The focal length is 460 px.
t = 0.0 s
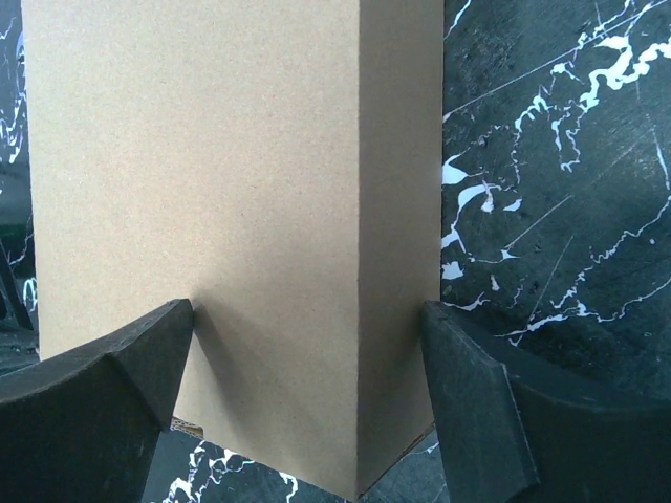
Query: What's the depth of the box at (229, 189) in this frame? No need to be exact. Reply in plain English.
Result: The scene depth at the box at (229, 189) is 6 inches.
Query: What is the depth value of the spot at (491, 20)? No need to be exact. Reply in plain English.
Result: Seen from the camera, the spot at (491, 20) lies at a depth of 6 inches.
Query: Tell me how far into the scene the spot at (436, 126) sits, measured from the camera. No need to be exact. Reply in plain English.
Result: The distance between the lens and the spot at (436, 126) is 6 inches.
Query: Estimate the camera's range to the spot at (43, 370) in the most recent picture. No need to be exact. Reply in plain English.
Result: Looking through the camera, the spot at (43, 370) in the most recent picture is about 3 inches away.
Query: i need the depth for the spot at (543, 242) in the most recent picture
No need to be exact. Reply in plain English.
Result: From where the picture was taken, the spot at (543, 242) in the most recent picture is about 6 inches away.
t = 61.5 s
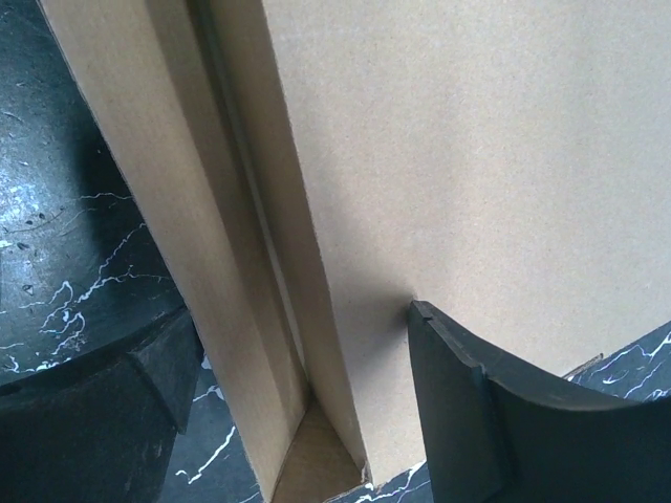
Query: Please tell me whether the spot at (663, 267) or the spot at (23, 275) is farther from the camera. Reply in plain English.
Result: For the spot at (663, 267) versus the spot at (23, 275), the deeper object is the spot at (663, 267).
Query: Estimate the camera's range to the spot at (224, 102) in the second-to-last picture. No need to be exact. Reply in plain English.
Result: Relative to the camera, the spot at (224, 102) in the second-to-last picture sits at a depth of 5 inches.
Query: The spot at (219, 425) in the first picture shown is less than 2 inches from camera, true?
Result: no
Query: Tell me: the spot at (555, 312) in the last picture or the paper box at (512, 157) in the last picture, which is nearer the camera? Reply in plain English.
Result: Out of the spot at (555, 312) in the last picture and the paper box at (512, 157) in the last picture, closest to the camera is the paper box at (512, 157) in the last picture.
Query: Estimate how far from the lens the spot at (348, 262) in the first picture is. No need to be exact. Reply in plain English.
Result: The photo places the spot at (348, 262) in the first picture at a depth of 5 inches.
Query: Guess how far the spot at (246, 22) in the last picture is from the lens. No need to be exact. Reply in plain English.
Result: From the look of it, the spot at (246, 22) in the last picture is 4 inches from the camera.
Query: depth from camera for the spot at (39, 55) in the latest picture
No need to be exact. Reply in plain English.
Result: The range from the camera to the spot at (39, 55) in the latest picture is 5 inches.
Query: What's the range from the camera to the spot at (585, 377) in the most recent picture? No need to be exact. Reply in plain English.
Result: The spot at (585, 377) in the most recent picture has a depth from the camera of 13 inches.
